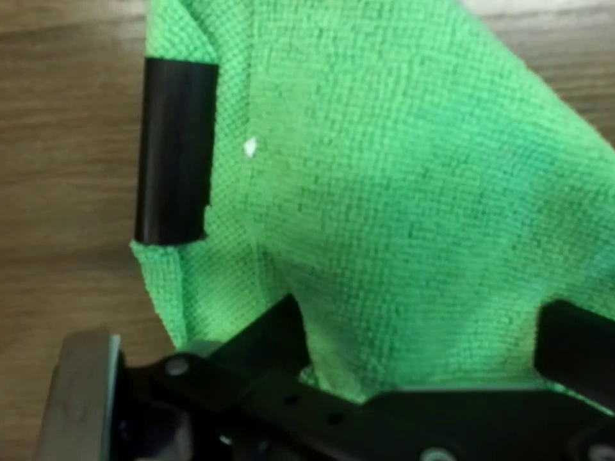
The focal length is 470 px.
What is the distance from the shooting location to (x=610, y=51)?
0.386ft

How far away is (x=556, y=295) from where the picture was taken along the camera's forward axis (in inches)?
5.11

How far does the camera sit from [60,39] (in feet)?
0.439

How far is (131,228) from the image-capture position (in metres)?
0.143

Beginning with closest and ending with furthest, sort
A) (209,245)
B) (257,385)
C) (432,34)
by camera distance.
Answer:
(257,385) < (432,34) < (209,245)

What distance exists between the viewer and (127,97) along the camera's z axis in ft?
0.442

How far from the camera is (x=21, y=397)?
0.523 ft

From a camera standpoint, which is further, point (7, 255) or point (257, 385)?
point (7, 255)

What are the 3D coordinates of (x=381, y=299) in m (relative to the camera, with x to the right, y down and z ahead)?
(0.021, 0.020, 0.131)

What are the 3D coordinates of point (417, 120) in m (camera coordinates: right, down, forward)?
(0.029, -0.029, 0.121)

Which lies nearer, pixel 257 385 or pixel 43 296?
pixel 257 385

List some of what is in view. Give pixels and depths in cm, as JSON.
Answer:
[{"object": "black strip", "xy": [175, 153], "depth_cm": 12.7}]

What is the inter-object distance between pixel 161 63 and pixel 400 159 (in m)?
0.066

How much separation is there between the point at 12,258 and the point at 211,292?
2.50 inches

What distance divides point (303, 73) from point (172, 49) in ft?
0.111

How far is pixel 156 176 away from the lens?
0.128 metres

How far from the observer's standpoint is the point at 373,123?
121 mm

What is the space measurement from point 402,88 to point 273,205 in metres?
0.046
